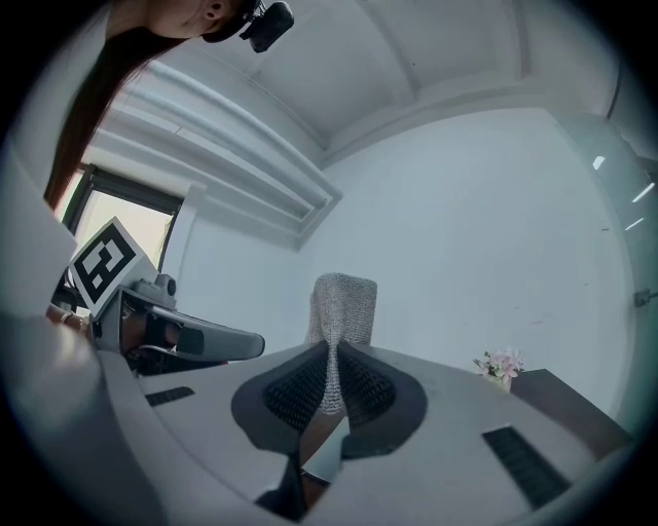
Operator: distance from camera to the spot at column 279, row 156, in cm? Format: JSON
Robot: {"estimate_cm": 104.8}
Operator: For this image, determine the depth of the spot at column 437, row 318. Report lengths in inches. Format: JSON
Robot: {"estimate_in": 28.4}
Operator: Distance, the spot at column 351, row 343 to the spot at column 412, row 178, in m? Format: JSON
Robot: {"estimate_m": 1.278}
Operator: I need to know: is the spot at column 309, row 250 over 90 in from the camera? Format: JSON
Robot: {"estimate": false}
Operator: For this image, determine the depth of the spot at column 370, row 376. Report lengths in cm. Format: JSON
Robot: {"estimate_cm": 6.7}
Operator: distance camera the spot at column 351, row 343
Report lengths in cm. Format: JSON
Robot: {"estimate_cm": 10.4}
